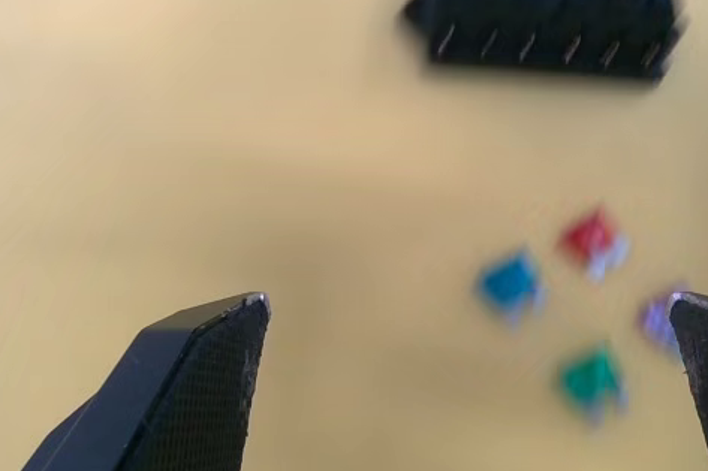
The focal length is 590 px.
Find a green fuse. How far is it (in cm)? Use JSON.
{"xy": [590, 380], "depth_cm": 18.0}
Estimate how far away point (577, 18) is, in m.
0.216
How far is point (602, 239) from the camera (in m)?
0.209
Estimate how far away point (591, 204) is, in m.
0.218
